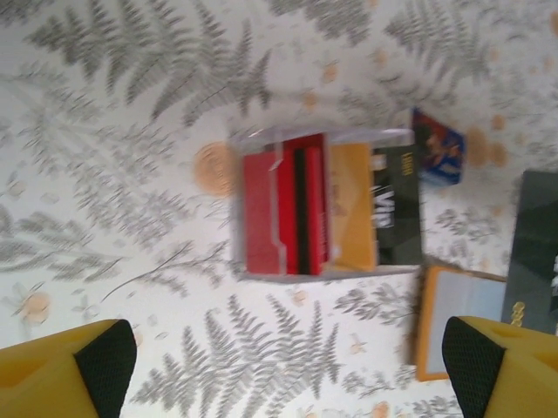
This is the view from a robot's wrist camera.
1. Who is nearer to the camera, pixel (384, 368) or pixel (241, 277)?
a) pixel (241, 277)
b) pixel (384, 368)
a
2. Pixel (105, 238) to pixel (394, 27), how far?
a) 70 cm
b) 15 cm
c) 32 cm
c
3. Could you check if pixel (175, 88) is closer to the camera than 55 cm?
a) Yes
b) No
a
4. Which is nearer in depth, pixel (394, 27) or pixel (309, 237)?
a) pixel (394, 27)
b) pixel (309, 237)
b
